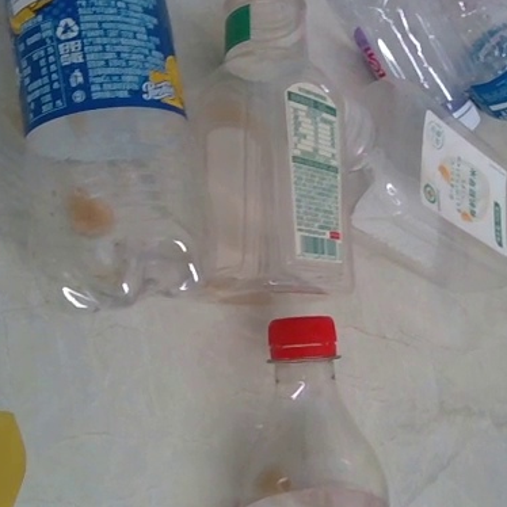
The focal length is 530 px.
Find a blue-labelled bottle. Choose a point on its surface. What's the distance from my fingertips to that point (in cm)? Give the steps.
Where the fingertips would meet: at (288, 439), depth ≈ 9.3 cm
Blue-labelled bottle: at (111, 155), depth ≈ 16.8 cm
Forward = object depth - fingertip depth = 16.8 - 9.3 = 7.5 cm
Right of the fingertips ≈ -5.5 cm
Down from the fingertips ≈ -6.1 cm
Total distance = √(forward² + right² + down²) = √(7.5² + (-5.5)² + (-6.1)²) = 11.1 cm
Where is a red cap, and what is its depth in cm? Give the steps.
Position in the image: (298, 338)
Edge pixels: (269, 340), (336, 336)
Span in pixels = √((336 - 269)² + (340 - 336)²) = 67 px
Real span ≈ 2.9 cm
Distance = focal length · real span / span in pixels = 530 · 2.9 / 67 = 22.9 cm
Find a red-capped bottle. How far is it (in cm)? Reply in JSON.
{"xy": [313, 499], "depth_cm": 20.2}
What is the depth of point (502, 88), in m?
0.398
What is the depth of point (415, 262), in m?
0.329
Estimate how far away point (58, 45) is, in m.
0.168
